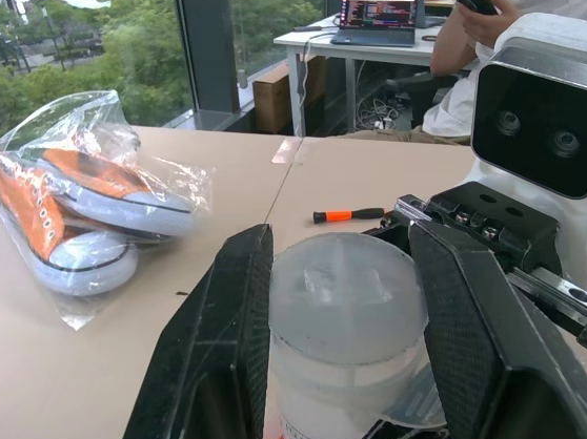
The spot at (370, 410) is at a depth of 98 millimeters.
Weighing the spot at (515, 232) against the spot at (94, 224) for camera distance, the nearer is the spot at (515, 232).
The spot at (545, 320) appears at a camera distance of 63 millimeters.
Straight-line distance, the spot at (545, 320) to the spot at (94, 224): 386 millimeters.
